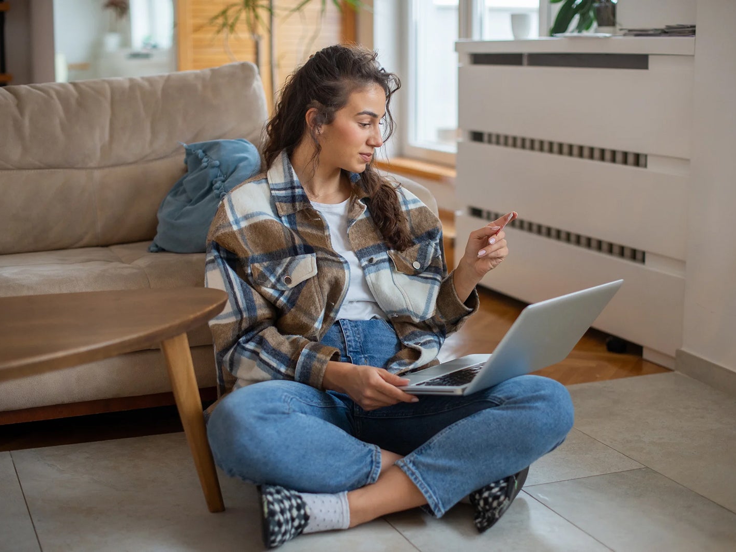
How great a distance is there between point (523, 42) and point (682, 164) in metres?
0.88

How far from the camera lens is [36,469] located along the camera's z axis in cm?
195

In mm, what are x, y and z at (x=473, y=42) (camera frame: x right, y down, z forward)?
(402, -888, 3510)

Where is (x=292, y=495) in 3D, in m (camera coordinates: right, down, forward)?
(-0.13, 0.37, 1.55)

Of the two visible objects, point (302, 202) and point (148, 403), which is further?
point (148, 403)

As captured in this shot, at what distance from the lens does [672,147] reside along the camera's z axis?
2.54 m

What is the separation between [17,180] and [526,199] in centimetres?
170

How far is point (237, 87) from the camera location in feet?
8.64

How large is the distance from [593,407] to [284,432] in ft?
3.44

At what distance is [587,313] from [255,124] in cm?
130

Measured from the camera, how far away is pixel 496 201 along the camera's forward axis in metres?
3.45

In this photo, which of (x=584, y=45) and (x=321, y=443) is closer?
(x=321, y=443)

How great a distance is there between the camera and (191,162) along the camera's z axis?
2.43 metres

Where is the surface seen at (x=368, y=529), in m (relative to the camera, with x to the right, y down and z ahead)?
(0.00, 0.45, 1.64)

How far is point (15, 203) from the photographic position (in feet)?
7.86

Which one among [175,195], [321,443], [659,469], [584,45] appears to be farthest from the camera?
[584,45]

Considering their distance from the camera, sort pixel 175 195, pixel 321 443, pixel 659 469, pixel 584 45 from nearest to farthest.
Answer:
pixel 321 443, pixel 659 469, pixel 175 195, pixel 584 45

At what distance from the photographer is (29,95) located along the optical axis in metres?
2.51

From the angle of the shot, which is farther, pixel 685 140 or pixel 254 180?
pixel 685 140

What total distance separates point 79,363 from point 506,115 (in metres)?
2.37

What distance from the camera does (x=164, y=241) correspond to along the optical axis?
235 cm

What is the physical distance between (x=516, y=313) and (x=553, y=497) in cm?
157

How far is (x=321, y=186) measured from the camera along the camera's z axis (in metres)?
1.84
